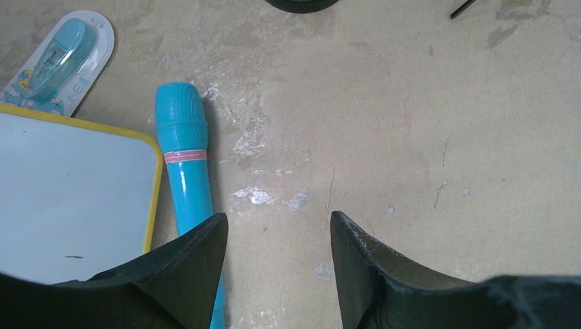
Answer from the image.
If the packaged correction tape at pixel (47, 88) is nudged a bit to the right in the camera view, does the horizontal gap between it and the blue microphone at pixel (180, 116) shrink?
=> Yes
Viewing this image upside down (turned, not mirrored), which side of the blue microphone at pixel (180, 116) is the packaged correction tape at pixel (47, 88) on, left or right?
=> Right
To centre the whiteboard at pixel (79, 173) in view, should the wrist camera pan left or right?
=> Left
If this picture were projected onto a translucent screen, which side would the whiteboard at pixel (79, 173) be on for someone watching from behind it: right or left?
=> Right
